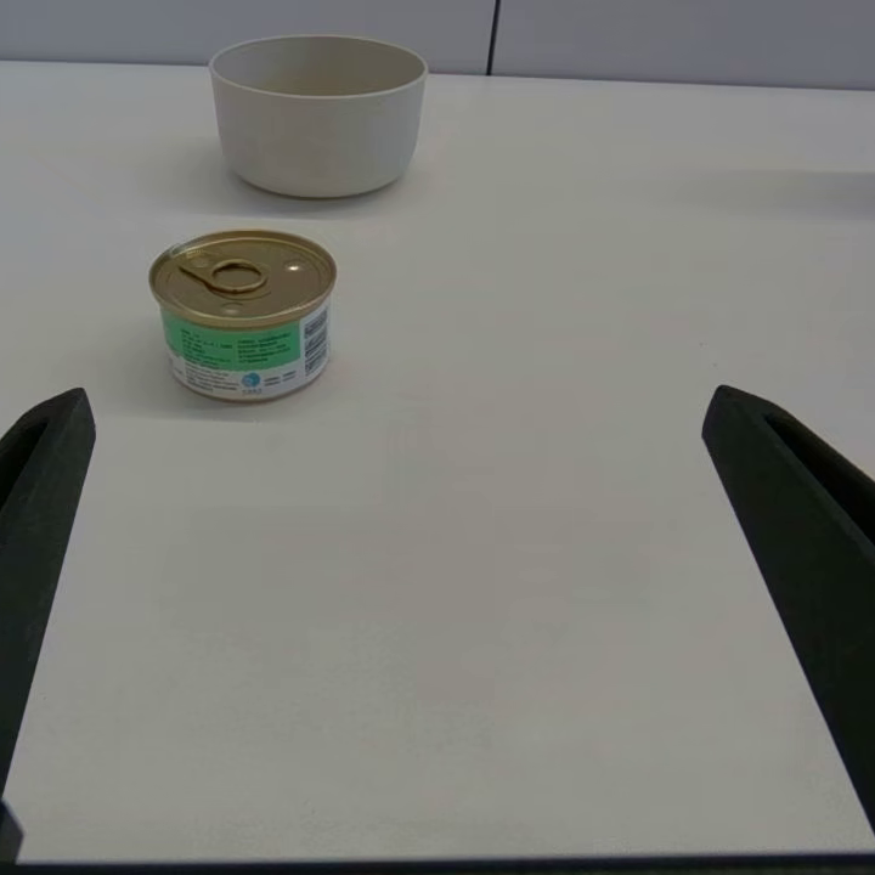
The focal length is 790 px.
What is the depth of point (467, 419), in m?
0.286
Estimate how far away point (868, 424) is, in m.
0.289
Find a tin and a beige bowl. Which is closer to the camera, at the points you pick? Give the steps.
Tin: at (243, 314), depth ≈ 27.2 cm
Beige bowl: at (317, 114), depth ≈ 37.2 cm
Depths: 27.2 < 37.2
Answer: tin
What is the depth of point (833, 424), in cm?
28.9
